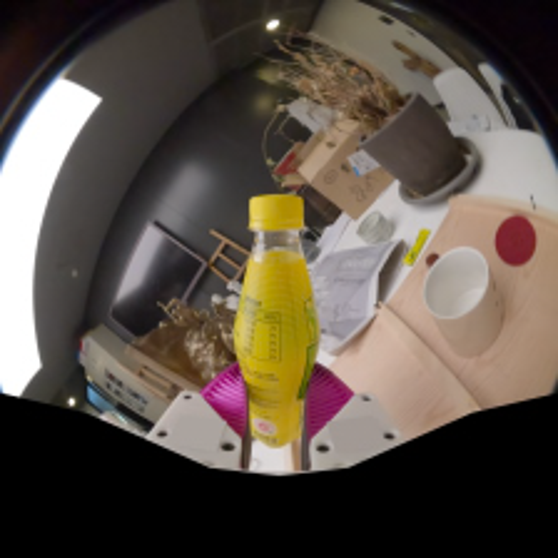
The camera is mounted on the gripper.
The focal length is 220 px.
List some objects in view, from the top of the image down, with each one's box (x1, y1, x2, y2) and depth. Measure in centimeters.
- grey plant pot: [361, 95, 466, 197]; 29.3 cm
- cardboard box: [296, 120, 394, 219]; 63.4 cm
- black television: [110, 222, 207, 341]; 226.8 cm
- yellow marker: [404, 229, 431, 267]; 35.5 cm

